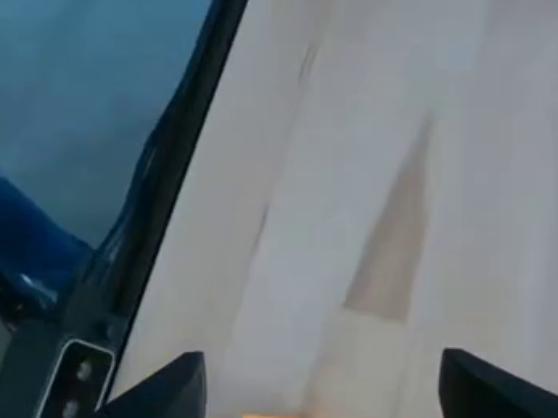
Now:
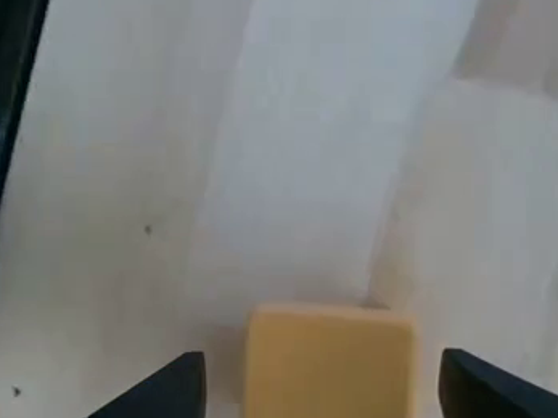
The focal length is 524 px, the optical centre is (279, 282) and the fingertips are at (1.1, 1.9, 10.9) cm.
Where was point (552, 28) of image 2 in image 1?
[387, 287]
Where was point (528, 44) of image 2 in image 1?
[376, 294]
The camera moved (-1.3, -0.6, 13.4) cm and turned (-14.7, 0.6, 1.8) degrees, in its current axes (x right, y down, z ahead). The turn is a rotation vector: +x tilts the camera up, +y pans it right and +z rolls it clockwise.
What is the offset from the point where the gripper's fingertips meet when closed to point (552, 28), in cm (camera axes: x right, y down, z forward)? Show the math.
Same point in image 1: (387, 287)
Lens distortion: small
Without the rotation = (387, 287) rotated by (14.7, -0.6, -1.8) degrees = (383, 147)
Disparity in x = 383 − 552 = -169 px
Pixels from centre = 383 − 279 = 104 px
Depth = (focal length × move right − pixels from centre × move ahead) ÷ disparity = (524 × (-1.3) − 104 × 13.4) ÷ (-169) = (-681.2 − 1393.6) ÷ (-169) = -2074.8 ÷ (-169) = 12.3 cm
Right of the camera = (x − centre x) × depth ÷ focal length = (552 − 279) × 12.3 ÷ 524 = 6.4 cm
Down from the camera = (y − centre y) × depth ÷ focal length = (28 − 282) × 12.3 ÷ 524 = -6.0 cm
Offset = (right, down, depth) − fingertips = (6.4, -6.0, 12.3) − (1.1, 1.9, 10.9) = (5.3, -7.9, 1.4) cm
If I closed now, would that point be between the fingertips? no
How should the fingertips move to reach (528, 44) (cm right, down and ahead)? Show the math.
Same point in image 1: (376, 294)
Lens distortion: small
Without the rotation = (376, 294) rotated by (14.7, -0.6, -1.8) degrees = (371, 154)
Disparity in x = 371 − 528 = -157 px
Pixels from centre = 371 − 279 = 92 px
Depth = (focal length × move right − pixels from centre × move ahead) ÷ disparity = (524 × (-1.3) − 92 × 13.4) ÷ (-157) = (-681.2 − 1232.8) ÷ (-157) = -1914 ÷ (-157) = 12.2 cm
Right of the camera = (x − centre x) × depth ÷ focal length = (528 − 279) × 12.2 ÷ 524 = 5.8 cm
Down from the camera = (y − centre y) × depth ÷ focal length = (44 − 282) × 12.2 ÷ 524 = -5.5 cm
Offset = (right, down, depth) − fingertips = (5.8, -5.5, 12.2) − (1.1, 1.9, 10.9) = (4.7, -7.4, 1.3) cm
If I closed now, would that point be between the fingertips? no
